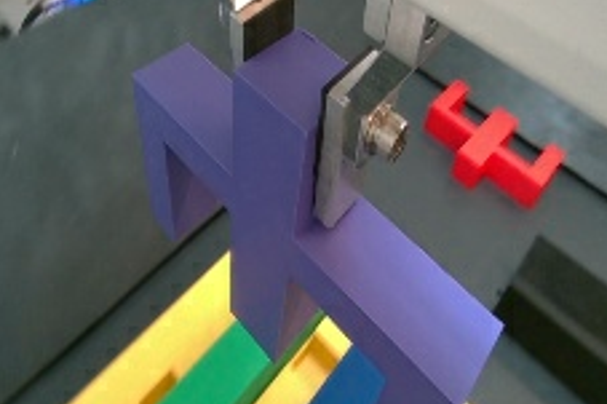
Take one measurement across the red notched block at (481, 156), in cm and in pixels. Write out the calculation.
Actual span ~ 10.5 cm
Endpoints: (463, 184), (509, 115)
Span in the image = sqrt((509 - 463)**2 + (184 - 115)**2) = 83 px
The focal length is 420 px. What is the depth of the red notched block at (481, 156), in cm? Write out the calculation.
Distance = focal length * actual span / span in the image = 420 * 10.5 / 83 = 53.1 cm
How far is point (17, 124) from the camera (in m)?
0.369
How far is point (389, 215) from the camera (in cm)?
49.7
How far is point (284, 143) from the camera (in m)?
0.124
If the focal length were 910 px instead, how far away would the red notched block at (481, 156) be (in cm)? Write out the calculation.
Distance = focal length * actual span / span in the image = 910 * 10.5 / 83 = 115.1 cm
